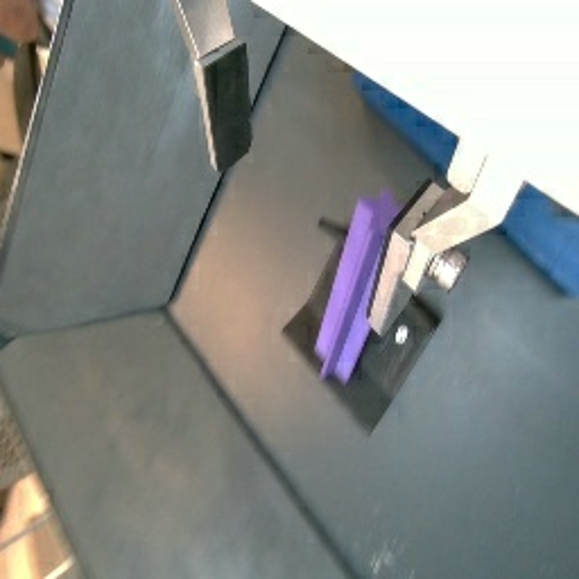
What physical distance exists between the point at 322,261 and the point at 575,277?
222 mm

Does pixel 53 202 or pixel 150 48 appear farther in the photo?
pixel 53 202

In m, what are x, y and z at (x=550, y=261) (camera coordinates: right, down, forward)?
(0.198, -0.016, 0.259)

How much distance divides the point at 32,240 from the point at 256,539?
392 mm

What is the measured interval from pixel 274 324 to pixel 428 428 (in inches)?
7.39

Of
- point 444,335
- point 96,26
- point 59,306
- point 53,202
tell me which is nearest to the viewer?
point 444,335

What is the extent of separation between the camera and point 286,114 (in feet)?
1.362

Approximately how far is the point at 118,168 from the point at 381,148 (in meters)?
0.312

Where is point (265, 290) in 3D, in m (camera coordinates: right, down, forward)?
(-0.021, 0.001, 0.433)

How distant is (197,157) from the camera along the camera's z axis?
17.31 inches

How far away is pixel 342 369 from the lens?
1.150ft

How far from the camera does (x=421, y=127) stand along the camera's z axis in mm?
299

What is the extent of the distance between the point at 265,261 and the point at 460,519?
0.942 feet

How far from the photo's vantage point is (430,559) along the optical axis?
0.349 meters

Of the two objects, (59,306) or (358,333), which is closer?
(358,333)

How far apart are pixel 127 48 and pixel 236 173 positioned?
157 mm

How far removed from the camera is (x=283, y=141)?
0.417 metres

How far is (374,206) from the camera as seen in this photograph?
0.844 ft

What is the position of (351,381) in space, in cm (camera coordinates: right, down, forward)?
(7.0, 7.1, 36.2)

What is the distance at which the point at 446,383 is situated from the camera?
339 millimetres

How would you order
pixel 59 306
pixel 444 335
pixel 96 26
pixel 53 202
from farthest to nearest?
pixel 59 306 → pixel 53 202 → pixel 96 26 → pixel 444 335

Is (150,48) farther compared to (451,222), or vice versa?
(150,48)

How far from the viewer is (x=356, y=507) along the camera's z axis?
38.4cm
